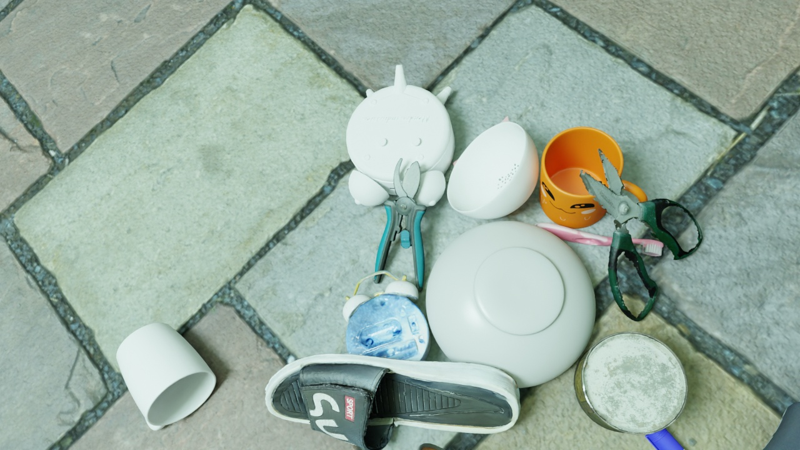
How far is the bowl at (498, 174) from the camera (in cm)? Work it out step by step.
Edges: (504, 118), (504, 216)
Actual size ≈ 10.9 cm
Size in the image = 216 − 118 = 98 px
Focal length ≈ 570 px
Depth = focal length × actual size / size in the image = 570 × 10.9 / 98 = 63.4 cm
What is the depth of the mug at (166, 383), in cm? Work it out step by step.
Edges: (140, 327), (189, 415)
Actual size ≈ 11.4 cm
Size in the image = √((189 − 140)² + (415 − 327)²) = 101 px
Depth = focal length × actual size / size in the image = 570 × 11.4 / 101 = 64.3 cm
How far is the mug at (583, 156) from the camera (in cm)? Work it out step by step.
Edges: (539, 195), (623, 157)
Actual size ≈ 9.7 cm
Size in the image = √((623 − 539)² + (195 − 157)²) = 92 px
Depth = focal length × actual size / size in the image = 570 × 9.7 / 92 = 60.1 cm
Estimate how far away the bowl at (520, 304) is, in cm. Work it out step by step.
Edges: (425, 304), (595, 304)
Actual size ≈ 17.2 cm
Size in the image = 595 − 425 = 170 px
Depth = focal length × actual size / size in the image = 570 × 17.2 / 170 = 57.7 cm
